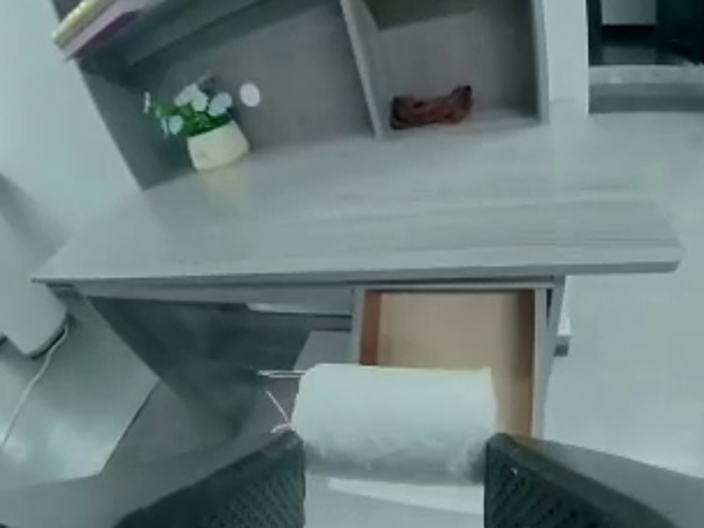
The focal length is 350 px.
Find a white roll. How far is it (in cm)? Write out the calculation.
Pixel: (390, 415)
Opposite edges: (391, 481), (395, 367)
Apparent size = √((395 - 391)² + (481 - 367)²) = 114 px
Real size ≈ 3.2 cm
Distance from the camera = focal length · real size / apparent size = 350 · 3.2 / 114 = 9.8 cm
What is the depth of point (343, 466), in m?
0.09
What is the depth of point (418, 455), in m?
0.09
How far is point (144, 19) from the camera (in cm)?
45.0
